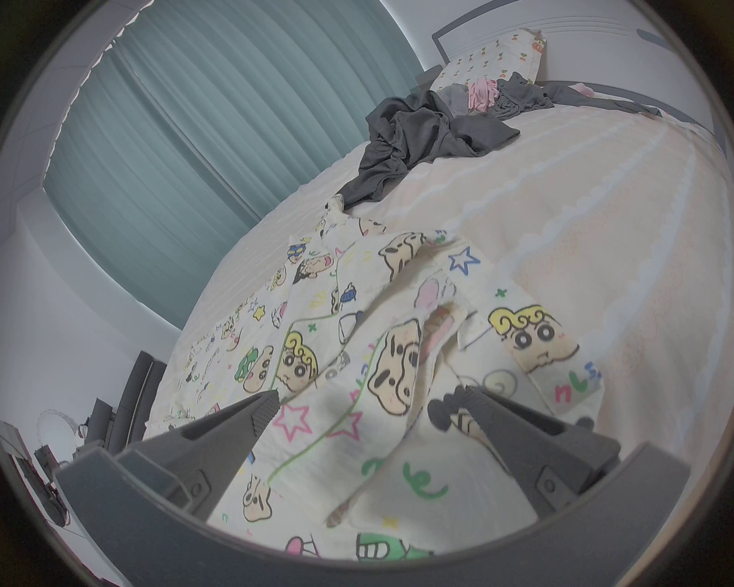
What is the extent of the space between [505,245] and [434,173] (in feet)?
0.63

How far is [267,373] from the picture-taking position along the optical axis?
0.18 m

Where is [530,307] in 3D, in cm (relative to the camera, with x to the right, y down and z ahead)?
(9.4, 0.8, 9.3)

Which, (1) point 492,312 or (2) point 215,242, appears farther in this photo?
(2) point 215,242

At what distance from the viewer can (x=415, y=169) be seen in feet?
1.00

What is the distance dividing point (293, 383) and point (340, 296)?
82 millimetres

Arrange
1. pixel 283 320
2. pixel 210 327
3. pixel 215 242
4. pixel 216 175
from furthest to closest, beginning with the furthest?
pixel 215 242 → pixel 216 175 → pixel 210 327 → pixel 283 320

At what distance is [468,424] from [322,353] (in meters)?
0.12

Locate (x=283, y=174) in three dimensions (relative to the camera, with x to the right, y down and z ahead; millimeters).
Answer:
(-585, -837, 1198)

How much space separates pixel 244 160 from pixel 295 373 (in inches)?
61.03

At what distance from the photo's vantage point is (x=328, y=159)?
1.22m

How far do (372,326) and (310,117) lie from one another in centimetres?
151.8

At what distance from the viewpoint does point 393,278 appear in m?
0.15

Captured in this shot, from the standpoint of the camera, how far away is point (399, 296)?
0.515ft

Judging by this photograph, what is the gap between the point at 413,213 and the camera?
0.22m

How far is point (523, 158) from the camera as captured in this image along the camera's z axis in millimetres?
178

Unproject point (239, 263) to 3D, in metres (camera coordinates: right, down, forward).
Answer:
(-0.480, -0.115, 0.665)

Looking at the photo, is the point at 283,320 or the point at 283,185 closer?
the point at 283,320

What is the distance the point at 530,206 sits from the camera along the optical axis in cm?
13.5

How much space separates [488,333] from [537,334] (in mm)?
27

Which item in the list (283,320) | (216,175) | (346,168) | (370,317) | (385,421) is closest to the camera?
(385,421)

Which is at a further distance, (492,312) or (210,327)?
(210,327)

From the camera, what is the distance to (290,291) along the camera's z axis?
0.771 feet
